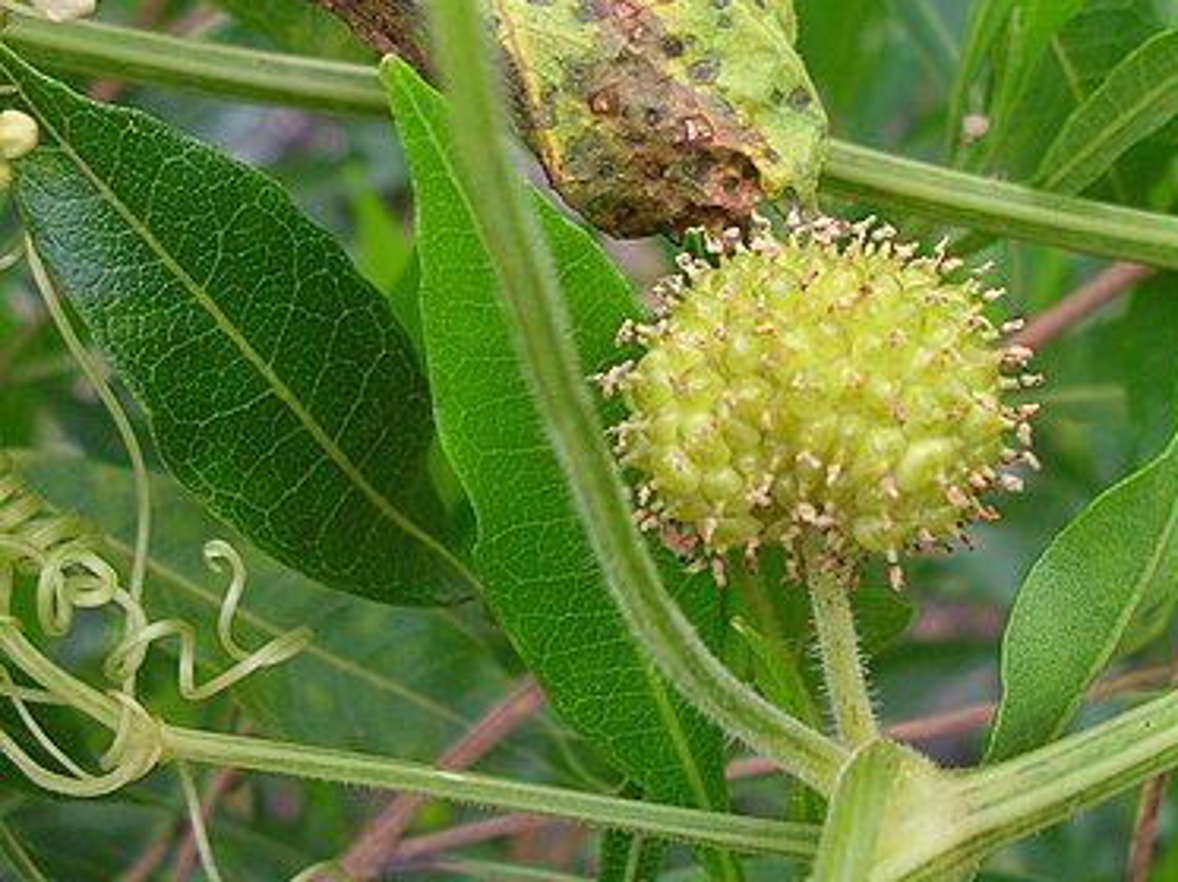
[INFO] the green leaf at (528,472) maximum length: 4.6 centimeters
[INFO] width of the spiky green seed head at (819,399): 2.3 centimeters
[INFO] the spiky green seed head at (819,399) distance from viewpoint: 21.0 centimeters
